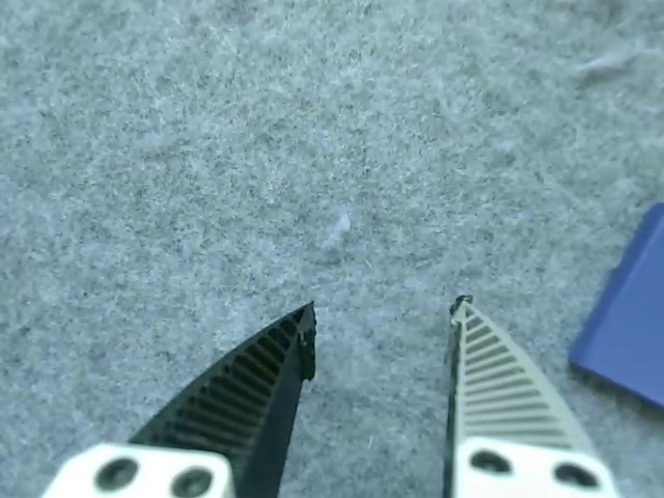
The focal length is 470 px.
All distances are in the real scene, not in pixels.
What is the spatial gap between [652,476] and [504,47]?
123 millimetres

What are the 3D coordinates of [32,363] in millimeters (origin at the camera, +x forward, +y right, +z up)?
(162, -102, -39)

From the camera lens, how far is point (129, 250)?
15.2cm

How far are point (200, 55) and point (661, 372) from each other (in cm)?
15.5

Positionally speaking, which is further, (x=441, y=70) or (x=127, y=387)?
(x=127, y=387)

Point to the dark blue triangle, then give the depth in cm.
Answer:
(628, 327), 11.9 cm

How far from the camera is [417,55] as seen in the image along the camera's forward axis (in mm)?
132

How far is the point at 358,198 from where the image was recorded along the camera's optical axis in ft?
0.45

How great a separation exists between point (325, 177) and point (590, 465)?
0.313 ft

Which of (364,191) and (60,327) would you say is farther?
(60,327)

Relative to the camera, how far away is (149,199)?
150mm

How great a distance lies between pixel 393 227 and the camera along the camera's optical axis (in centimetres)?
13.6

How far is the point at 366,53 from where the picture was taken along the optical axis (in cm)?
13.4

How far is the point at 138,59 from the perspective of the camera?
0.485ft

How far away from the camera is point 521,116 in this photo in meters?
0.13

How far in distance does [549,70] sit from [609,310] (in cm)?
6.5

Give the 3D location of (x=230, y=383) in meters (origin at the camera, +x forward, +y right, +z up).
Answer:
(0.099, -0.021, -0.028)
